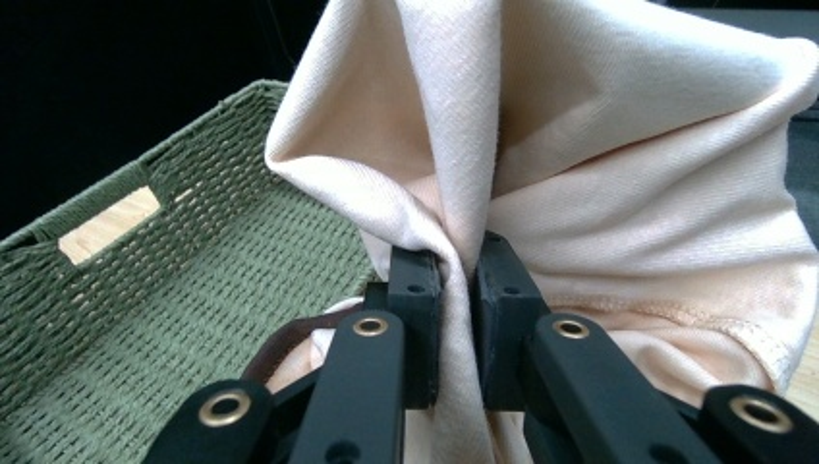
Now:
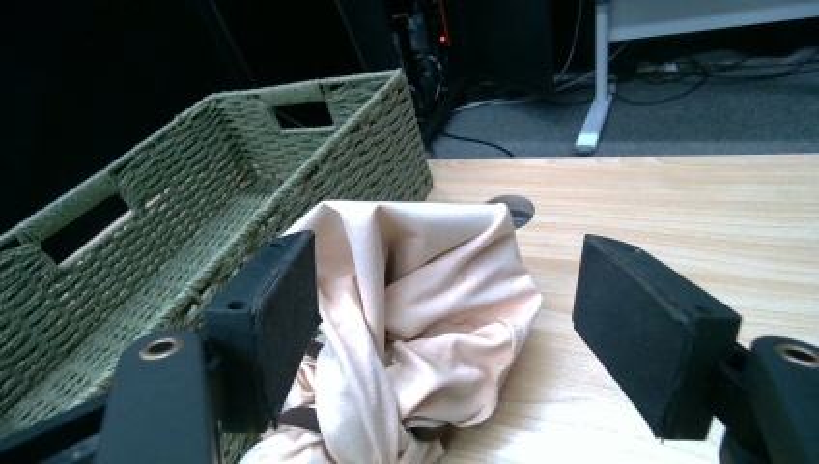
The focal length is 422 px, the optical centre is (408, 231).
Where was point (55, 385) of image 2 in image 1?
[60, 396]
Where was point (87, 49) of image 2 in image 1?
out of view
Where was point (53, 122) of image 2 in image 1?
[59, 48]
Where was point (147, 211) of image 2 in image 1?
[176, 207]
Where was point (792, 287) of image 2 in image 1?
out of view
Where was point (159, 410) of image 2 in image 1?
on the gripper
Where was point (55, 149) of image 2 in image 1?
[58, 78]
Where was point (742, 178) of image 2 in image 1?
out of view
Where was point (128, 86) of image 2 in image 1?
[145, 18]
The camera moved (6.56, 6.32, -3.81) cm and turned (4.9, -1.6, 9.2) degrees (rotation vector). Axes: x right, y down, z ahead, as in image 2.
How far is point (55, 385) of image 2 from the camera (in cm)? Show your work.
Match in image 1: (60, 396)
Lens distortion: small
Without the rotation = (60, 396) rotated by (-4.9, 1.6, -9.2) degrees = (99, 490)
Parallax in y = 490 - 385 = 105 px
Pixels from centre = 490 - 231 = 259 px
Depth = (focal length * move down - pixels from centre * move ahead) / parallax = (422 * 6.32 - 259 * (-3.81)) / 105 = (2667.04 - (-986.79)) / 105 = 3653.83 / 105 = 34.8 cm
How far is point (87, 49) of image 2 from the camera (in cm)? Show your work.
Match in image 1: out of view, so can't triangulate
Estimated depth: about 101.2 cm
